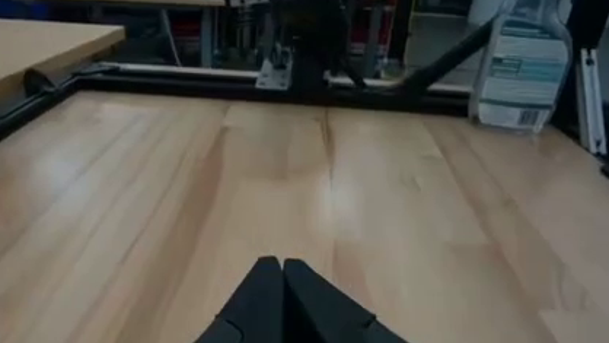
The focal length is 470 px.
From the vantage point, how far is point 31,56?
0.77 m

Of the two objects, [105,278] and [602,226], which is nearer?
[105,278]

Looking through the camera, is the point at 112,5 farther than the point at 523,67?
Yes

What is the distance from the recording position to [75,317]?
11.24 inches

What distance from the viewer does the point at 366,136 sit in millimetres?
633

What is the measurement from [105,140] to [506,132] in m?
0.54

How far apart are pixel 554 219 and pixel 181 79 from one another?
1.880 feet

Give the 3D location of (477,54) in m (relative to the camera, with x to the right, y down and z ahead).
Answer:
(0.245, -0.166, 0.721)

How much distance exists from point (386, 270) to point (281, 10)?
0.31 metres

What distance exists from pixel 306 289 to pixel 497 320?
289 millimetres

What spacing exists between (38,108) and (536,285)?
612mm

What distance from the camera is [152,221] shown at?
1.306ft

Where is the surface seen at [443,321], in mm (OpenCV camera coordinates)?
(93, 102, 324)

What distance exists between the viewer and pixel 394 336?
0.07m

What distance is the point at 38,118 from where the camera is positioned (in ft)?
1.95

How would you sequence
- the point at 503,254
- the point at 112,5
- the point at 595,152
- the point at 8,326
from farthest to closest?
the point at 112,5 → the point at 595,152 → the point at 503,254 → the point at 8,326

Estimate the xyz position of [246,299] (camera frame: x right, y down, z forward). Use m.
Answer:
(-0.010, 0.022, 0.081)

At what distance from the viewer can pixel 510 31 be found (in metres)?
0.67

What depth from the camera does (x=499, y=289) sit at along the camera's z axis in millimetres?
364

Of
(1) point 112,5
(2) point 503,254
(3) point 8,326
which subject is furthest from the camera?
(1) point 112,5

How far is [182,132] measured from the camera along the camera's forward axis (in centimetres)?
58.9

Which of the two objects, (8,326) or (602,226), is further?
(602,226)

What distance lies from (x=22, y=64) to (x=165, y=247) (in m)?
0.54
